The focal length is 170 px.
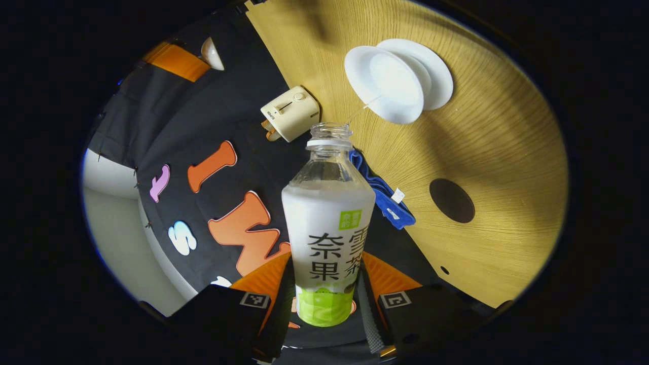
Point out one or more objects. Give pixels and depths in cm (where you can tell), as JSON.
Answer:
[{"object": "tilted water bottle", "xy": [328, 223]}, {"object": "teacup", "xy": [382, 83], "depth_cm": 10.6}]

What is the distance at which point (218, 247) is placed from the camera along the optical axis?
0.551 meters

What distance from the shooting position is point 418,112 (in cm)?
8.9

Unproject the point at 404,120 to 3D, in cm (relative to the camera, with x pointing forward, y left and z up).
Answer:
(10.8, -6.5, 5.8)

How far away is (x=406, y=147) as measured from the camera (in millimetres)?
236

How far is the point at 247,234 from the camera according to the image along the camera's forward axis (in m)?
0.534

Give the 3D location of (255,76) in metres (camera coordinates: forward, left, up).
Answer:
(0.497, 0.288, 0.522)

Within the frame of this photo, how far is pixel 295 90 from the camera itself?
40.6 centimetres

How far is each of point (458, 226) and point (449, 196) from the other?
8.6cm

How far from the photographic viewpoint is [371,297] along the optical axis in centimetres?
6.6

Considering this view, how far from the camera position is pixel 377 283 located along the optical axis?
0.081 m

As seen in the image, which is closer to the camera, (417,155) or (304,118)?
(417,155)

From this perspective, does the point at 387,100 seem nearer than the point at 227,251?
Yes

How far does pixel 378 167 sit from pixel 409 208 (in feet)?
0.498

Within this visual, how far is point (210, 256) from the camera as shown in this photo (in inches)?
21.46

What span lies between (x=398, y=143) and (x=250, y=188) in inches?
21.54

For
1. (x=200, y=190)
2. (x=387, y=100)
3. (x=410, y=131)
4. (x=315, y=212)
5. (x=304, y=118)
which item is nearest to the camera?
(x=315, y=212)

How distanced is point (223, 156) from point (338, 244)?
690 millimetres
